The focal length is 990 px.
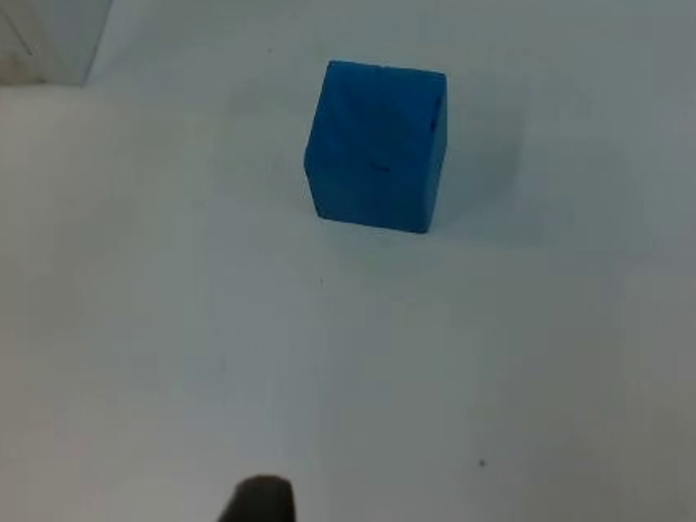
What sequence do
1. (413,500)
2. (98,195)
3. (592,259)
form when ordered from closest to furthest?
(413,500) < (592,259) < (98,195)

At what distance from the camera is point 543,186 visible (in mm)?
432

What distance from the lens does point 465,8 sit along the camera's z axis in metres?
0.47

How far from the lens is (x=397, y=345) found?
1.337ft

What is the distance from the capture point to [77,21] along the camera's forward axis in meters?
0.46

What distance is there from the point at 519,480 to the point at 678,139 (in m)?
0.17

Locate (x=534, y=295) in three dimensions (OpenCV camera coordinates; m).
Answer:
(0.077, 0.014, 0.412)

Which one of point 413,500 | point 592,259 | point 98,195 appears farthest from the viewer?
point 98,195

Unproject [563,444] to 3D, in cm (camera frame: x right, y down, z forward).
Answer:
(8.3, 7.1, 38.5)

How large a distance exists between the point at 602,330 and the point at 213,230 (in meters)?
0.17

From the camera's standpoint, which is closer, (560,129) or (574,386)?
(574,386)

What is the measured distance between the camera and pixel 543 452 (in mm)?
384

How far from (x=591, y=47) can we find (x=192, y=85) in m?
0.18

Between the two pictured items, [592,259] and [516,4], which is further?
[516,4]

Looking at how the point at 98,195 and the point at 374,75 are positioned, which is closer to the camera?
the point at 374,75

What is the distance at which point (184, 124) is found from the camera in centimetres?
46.2

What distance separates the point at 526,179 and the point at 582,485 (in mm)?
134

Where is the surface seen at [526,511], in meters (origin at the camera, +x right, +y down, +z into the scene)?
(0.067, 0.095, 0.375)

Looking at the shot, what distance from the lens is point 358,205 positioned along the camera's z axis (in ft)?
1.35

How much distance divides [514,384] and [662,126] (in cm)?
13.7

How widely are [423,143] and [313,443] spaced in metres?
0.13

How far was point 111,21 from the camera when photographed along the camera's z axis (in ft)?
1.61

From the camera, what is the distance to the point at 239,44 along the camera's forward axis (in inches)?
18.80
